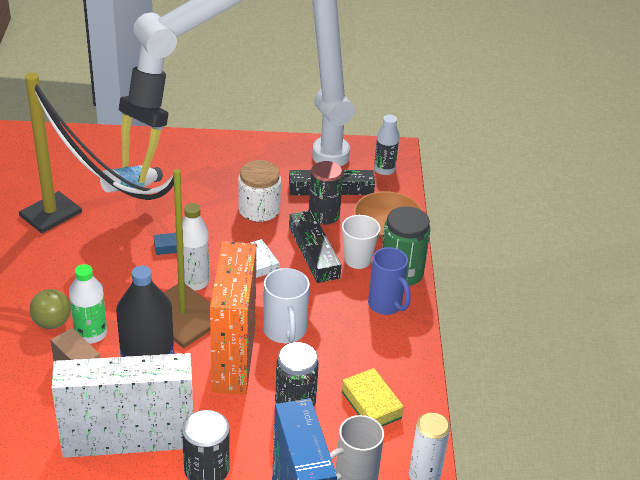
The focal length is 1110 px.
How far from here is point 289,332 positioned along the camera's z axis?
203.2 centimetres

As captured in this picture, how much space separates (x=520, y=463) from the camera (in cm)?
268.3

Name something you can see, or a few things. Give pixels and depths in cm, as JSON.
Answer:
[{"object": "can", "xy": [206, 446], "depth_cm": 173.2}]

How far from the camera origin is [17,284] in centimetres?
213.5

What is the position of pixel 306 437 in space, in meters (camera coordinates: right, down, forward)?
(-0.020, 0.291, 1.642)

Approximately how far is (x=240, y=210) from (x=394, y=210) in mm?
354

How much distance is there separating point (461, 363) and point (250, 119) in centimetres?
123.0

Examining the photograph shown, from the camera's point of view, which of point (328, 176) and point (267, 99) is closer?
point (328, 176)

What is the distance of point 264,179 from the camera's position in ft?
7.396

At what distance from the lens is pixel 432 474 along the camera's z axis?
1797mm

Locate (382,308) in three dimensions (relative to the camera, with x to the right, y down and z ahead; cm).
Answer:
(11.9, 13.0, 211.5)

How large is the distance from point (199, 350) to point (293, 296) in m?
0.202

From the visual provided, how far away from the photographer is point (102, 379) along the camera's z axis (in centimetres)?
173.7

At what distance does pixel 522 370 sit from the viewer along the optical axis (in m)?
2.914

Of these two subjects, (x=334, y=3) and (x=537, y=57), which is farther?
(x=537, y=57)

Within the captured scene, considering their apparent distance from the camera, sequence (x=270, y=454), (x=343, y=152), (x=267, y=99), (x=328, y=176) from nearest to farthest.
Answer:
1. (x=270, y=454)
2. (x=328, y=176)
3. (x=343, y=152)
4. (x=267, y=99)

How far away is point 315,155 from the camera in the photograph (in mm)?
2461

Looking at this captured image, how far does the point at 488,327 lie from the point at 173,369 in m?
1.444
